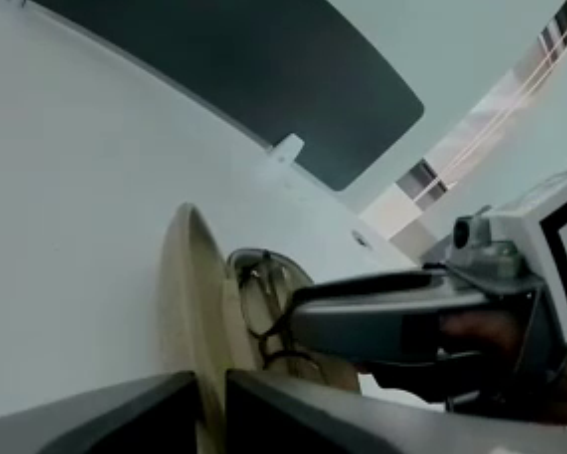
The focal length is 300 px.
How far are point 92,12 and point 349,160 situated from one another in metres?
0.512

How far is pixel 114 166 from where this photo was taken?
23.0 centimetres

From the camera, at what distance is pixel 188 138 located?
0.362m

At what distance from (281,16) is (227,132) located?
19.8 centimetres

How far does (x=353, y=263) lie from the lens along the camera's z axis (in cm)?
49.0

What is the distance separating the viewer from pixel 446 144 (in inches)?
39.09

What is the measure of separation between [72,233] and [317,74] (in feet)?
1.456

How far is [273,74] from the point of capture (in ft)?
1.502

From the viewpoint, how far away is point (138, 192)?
233 millimetres

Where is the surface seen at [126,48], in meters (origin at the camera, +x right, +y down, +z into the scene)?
(-0.230, -0.282, 0.382)

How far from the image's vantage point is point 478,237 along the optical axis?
0.173 metres

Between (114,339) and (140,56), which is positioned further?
(140,56)

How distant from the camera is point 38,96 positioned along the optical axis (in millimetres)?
209

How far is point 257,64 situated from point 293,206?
0.757 feet

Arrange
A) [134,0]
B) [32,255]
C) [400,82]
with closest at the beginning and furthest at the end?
[32,255]
[134,0]
[400,82]

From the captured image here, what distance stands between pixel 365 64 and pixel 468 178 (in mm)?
715

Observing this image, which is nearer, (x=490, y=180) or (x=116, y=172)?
(x=116, y=172)

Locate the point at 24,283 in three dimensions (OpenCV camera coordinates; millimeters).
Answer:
(-134, 31, 119)

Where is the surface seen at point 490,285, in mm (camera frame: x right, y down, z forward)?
(101, 27, 137)

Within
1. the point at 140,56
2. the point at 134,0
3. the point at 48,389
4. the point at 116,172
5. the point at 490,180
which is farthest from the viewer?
the point at 490,180

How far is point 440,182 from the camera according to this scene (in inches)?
40.41

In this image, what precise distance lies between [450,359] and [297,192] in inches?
15.75

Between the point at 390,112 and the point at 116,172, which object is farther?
the point at 390,112
